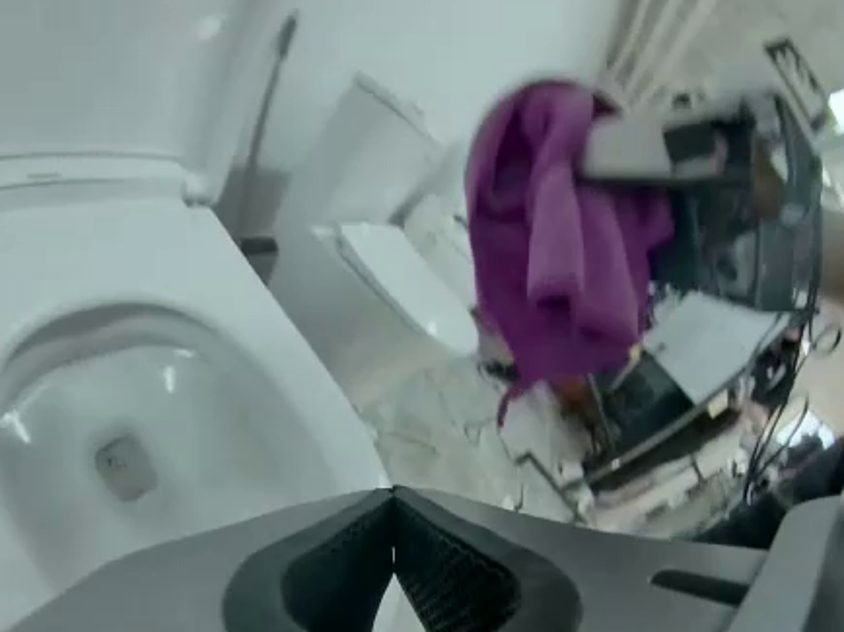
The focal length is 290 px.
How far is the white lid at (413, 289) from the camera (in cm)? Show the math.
Actual size ≈ 44.6 cm
Opposite edges: (355, 224), (469, 351)
Size in pixels = sqrt((469 - 355)^2 + (351 - 224)^2) = 171 px
Depth = focal length * actual size / size in pixels = 290 * 44.6 / 171 = 75.6 cm
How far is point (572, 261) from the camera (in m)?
0.10
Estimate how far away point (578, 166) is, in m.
0.11
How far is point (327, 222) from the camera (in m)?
0.71
